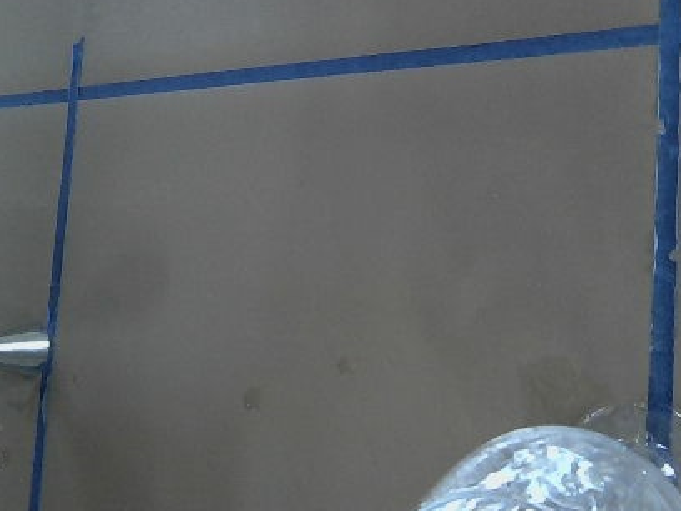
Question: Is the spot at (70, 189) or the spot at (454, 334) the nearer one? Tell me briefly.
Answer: That's the spot at (454, 334).

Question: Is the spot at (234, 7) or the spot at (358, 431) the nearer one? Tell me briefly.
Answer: That's the spot at (358, 431).

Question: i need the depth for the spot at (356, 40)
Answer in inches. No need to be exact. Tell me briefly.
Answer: The depth is 17 in.

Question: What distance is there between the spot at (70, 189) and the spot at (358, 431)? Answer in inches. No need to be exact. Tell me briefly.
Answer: I'd say 11 in.

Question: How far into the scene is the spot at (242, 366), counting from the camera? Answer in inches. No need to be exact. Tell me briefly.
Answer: I'd say 18 in.

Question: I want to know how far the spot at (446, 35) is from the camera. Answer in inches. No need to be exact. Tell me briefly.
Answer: It's roughly 16 in from the lens.

